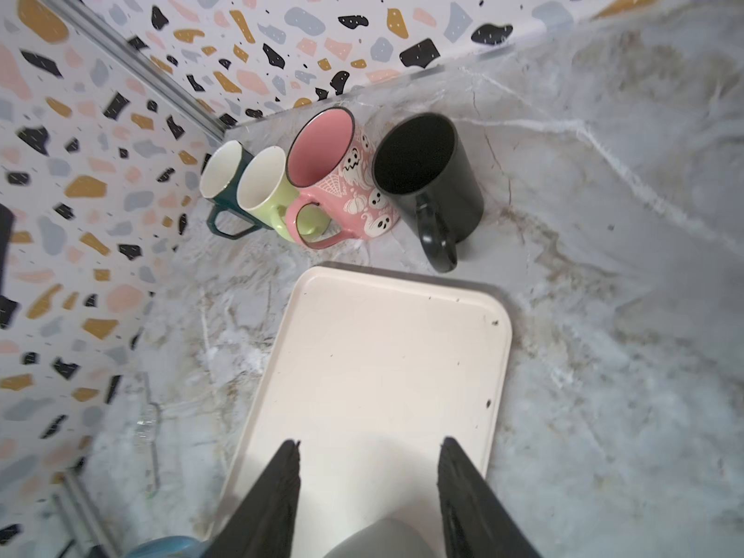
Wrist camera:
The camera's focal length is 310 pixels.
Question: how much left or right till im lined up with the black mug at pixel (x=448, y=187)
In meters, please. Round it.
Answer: Something like 0.07 meters right.

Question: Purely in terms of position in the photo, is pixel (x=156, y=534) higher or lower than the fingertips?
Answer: Pixel (x=156, y=534) is lower in the photo.

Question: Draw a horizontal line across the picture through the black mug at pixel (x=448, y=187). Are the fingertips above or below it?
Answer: In the picture, the fingertips are below the black mug at pixel (x=448, y=187).

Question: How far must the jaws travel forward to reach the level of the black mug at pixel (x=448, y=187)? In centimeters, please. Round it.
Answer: It's 20 centimeters.

